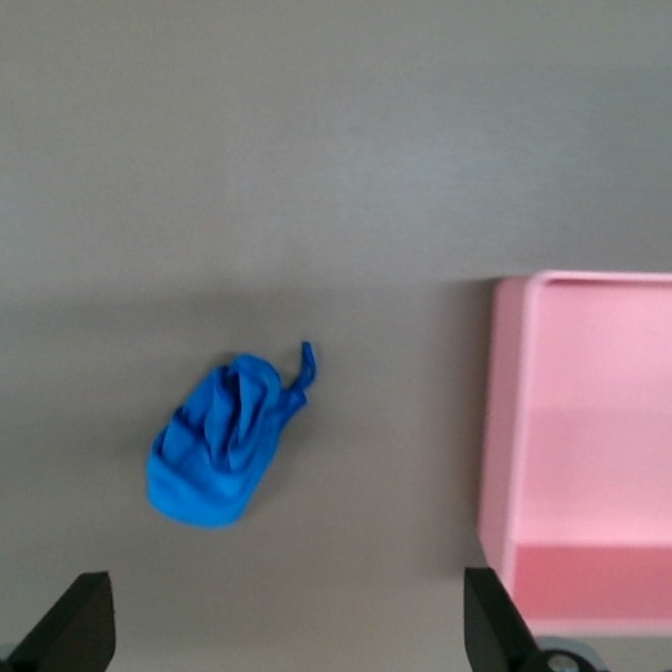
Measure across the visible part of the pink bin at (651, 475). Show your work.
Real size ≈ 25.5 cm
Edge pixels: (648, 276), (648, 632)
Size in the image = 632 - 276 = 356 px
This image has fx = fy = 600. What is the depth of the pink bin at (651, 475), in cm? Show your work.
Depth = focal length × real size / size in the image = 600 × 25.5 / 356 = 43.0 cm
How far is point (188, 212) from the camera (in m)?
0.44
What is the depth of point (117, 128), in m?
0.42
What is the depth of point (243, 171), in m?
0.43
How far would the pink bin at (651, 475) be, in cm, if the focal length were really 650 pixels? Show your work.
Depth = focal length × real size / size in the image = 650 × 25.5 / 356 = 46.6 cm
